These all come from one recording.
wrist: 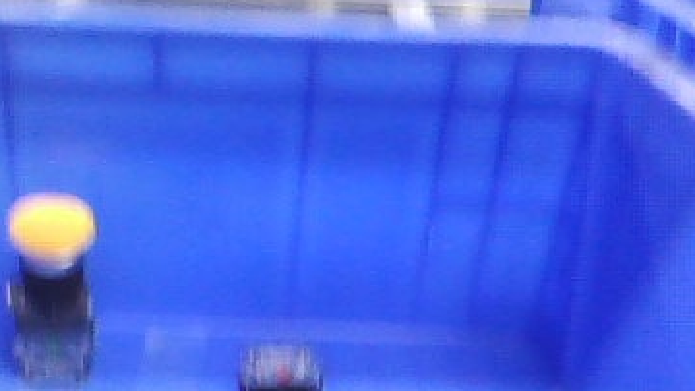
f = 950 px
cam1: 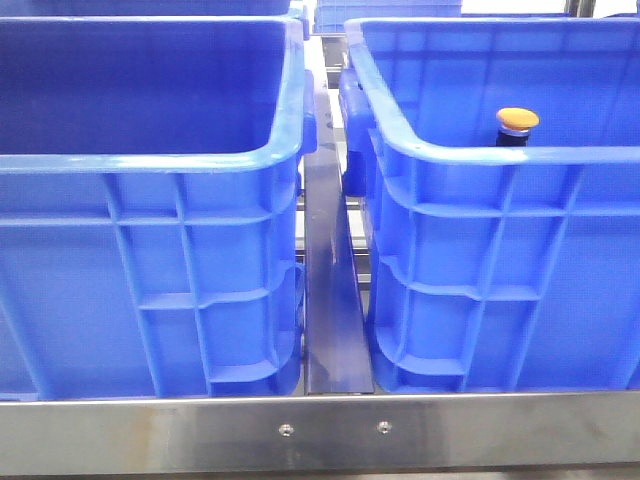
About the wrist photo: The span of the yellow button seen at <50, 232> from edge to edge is 3.8 cm.
